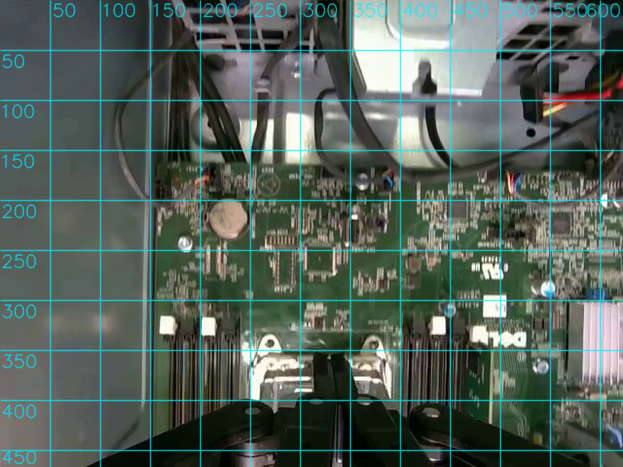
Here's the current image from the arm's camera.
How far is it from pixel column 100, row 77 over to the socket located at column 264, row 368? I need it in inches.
6.0in

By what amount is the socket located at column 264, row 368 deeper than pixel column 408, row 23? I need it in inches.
2.8in

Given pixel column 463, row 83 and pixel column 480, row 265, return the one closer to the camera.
Pixel column 463, row 83

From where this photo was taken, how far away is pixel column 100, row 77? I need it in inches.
6.1in

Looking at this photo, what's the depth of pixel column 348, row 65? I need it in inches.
5.4in

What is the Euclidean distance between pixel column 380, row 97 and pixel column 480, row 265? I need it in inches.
4.8in

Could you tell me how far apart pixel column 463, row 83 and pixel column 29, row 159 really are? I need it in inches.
5.6in

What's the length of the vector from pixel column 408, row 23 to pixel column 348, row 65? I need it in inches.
0.9in

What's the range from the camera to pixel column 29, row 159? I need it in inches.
4.6in

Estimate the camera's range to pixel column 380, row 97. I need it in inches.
5.3in

